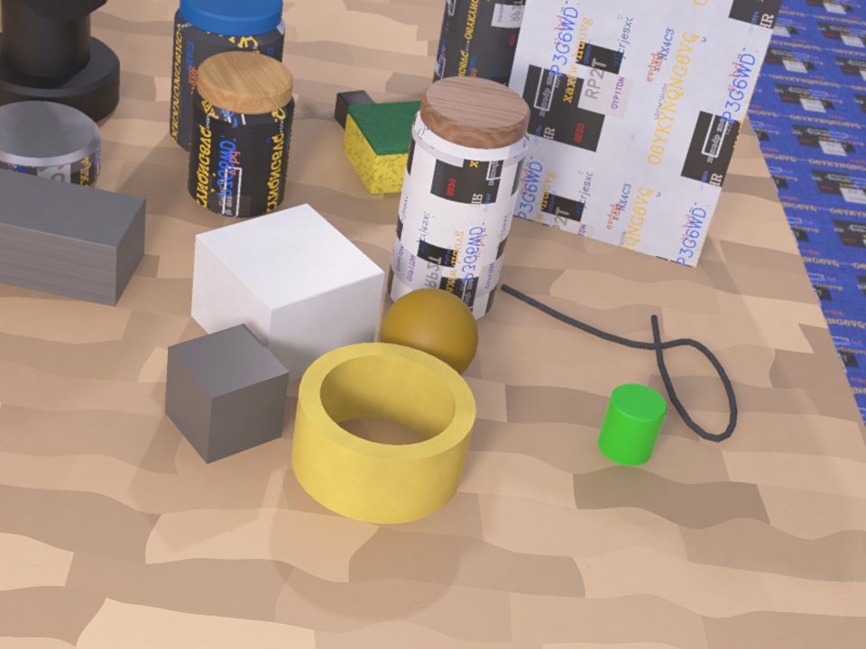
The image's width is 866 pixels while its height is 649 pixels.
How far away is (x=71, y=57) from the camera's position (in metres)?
1.025

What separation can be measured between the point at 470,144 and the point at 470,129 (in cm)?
1.0

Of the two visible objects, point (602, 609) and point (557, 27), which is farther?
point (557, 27)

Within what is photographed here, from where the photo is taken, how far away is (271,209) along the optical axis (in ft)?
3.225

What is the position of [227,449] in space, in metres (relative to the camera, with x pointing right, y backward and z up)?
(-0.115, -0.786, -0.070)

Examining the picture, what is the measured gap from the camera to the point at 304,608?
0.711m

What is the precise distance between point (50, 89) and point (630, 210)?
0.426 metres

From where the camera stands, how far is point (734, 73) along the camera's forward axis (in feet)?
3.041

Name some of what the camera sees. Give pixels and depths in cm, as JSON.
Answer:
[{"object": "cylinder", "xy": [631, 425], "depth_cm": 81.5}]

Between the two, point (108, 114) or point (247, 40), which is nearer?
point (247, 40)

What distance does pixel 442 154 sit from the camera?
2.749 ft

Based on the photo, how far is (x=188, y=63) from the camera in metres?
0.988

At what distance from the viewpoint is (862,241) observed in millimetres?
2429

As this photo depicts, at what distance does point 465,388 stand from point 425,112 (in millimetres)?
173

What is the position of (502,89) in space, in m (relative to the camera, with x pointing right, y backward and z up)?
(0.043, -0.869, 0.146)

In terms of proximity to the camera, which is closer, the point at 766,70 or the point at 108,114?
the point at 108,114

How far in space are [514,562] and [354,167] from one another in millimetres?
396

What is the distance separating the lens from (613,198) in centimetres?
100.4
